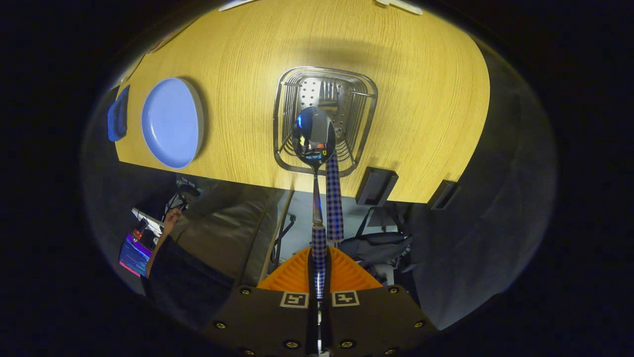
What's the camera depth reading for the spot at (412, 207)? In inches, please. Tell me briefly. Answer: About 39.4 in from the camera.
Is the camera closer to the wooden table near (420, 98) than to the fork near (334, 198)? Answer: no
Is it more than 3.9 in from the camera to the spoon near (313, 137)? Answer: yes
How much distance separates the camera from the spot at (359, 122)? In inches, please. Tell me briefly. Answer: 8.3 in.
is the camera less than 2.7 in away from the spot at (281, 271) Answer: no
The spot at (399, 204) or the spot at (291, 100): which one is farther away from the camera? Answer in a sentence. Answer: The spot at (399, 204) is the more distant one.
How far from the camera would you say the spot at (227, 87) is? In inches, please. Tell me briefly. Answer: Close to 6.9 in.
